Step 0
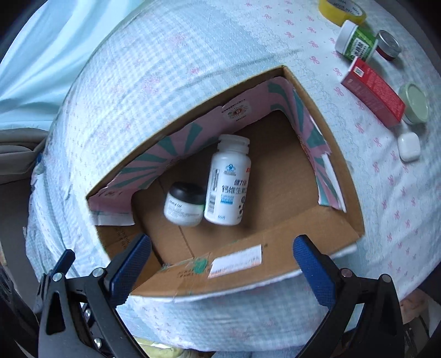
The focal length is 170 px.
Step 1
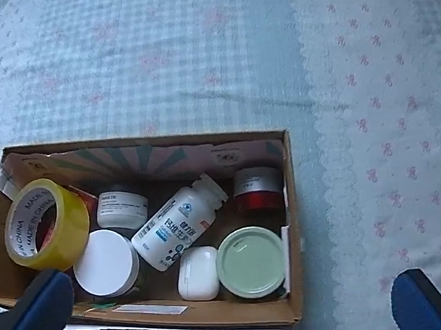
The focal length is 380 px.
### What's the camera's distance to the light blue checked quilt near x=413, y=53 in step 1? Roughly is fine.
424 millimeters

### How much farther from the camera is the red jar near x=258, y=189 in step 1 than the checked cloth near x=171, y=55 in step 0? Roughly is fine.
126 millimeters

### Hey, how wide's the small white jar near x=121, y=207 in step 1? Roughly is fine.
53 millimeters

